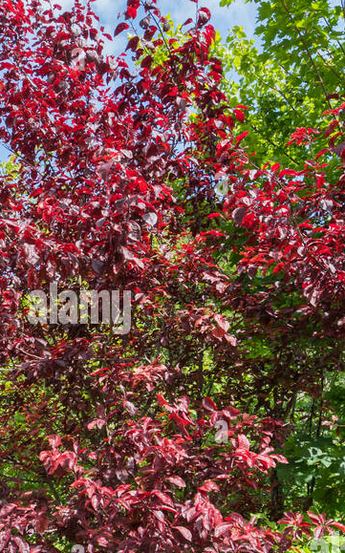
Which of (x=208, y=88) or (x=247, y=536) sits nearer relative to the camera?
(x=247, y=536)

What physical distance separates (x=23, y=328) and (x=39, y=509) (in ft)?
2.77

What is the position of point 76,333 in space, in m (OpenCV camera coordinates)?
(-0.45, 0.27, 2.94)

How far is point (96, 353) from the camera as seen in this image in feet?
9.39

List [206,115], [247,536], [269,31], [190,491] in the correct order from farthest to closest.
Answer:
[269,31]
[206,115]
[190,491]
[247,536]

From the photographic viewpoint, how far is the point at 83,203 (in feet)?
9.18

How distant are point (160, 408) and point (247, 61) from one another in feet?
10.5

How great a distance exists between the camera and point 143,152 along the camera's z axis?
3143mm

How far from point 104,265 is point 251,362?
41.6 inches

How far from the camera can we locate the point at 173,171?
11.2 ft

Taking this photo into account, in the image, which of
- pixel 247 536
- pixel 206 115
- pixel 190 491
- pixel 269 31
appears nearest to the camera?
pixel 247 536

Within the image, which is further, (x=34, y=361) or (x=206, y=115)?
(x=206, y=115)

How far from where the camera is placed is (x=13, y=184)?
3.21 metres

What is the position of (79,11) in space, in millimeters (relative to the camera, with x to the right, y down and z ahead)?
(-486, -1333, 3406)

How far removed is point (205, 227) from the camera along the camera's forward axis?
11.6 feet

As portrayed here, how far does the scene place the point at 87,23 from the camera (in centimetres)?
340

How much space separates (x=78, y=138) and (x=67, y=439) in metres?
1.40

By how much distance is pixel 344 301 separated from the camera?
2.93 meters

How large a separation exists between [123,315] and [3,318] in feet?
1.82

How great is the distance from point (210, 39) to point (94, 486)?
229 centimetres

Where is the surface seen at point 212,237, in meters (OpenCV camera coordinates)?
(0.21, -0.20, 3.61)

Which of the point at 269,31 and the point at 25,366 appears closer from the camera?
the point at 25,366

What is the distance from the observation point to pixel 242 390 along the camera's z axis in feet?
11.0
